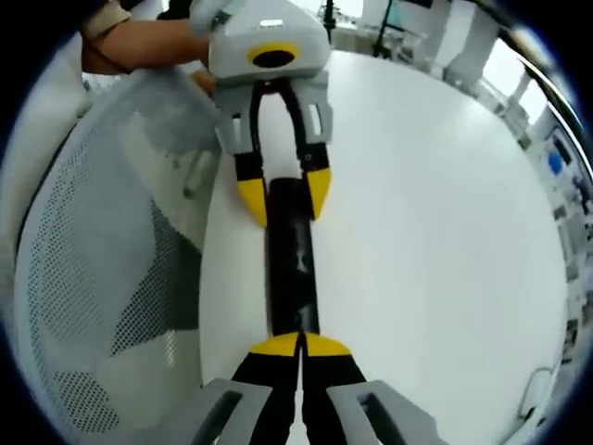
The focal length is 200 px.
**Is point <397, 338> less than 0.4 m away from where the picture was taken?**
yep

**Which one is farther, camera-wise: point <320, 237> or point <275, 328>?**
point <320, 237>

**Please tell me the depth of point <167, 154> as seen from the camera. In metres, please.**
0.848

